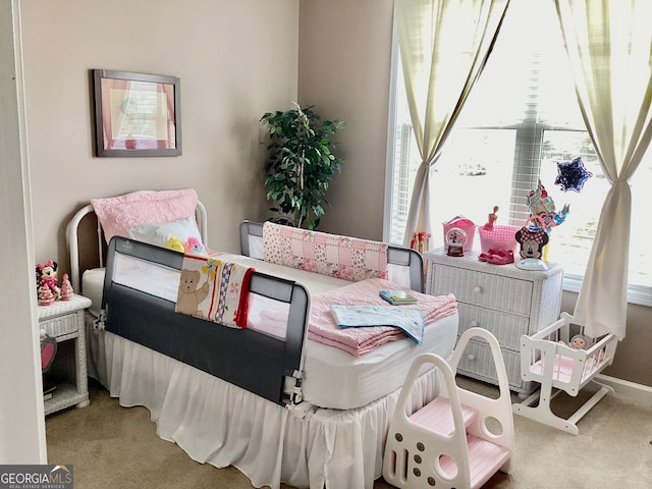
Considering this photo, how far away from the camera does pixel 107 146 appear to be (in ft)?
10.6

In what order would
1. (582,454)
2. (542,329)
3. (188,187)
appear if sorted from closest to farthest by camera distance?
1. (582,454)
2. (542,329)
3. (188,187)

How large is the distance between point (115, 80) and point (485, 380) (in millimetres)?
2567

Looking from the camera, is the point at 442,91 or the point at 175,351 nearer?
the point at 175,351

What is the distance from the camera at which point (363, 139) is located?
3990mm

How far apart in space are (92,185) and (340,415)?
1956 millimetres

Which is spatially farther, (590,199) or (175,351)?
(590,199)

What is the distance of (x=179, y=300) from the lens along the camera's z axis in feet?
8.37

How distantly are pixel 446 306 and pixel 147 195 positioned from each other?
1.82 metres

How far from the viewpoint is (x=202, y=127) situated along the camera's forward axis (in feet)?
12.2

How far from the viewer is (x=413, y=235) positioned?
3.64 meters

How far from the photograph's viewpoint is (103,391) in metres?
3.02

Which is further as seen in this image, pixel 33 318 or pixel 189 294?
pixel 189 294

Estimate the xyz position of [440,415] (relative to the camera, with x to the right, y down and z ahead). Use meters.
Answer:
(0.46, 0.69, 2.38)

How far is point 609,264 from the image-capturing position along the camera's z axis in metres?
2.93

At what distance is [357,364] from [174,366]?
3.20 feet

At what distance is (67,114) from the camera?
305 centimetres

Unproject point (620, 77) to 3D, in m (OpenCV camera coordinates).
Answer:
(1.42, -0.80, 2.84)

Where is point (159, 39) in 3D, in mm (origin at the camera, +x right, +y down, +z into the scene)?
(-958, -1181, 3396)

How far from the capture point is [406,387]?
2.17 meters

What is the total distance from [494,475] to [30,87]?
2772 mm

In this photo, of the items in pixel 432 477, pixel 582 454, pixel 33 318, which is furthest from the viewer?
pixel 582 454

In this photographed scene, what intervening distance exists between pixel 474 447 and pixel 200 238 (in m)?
1.92
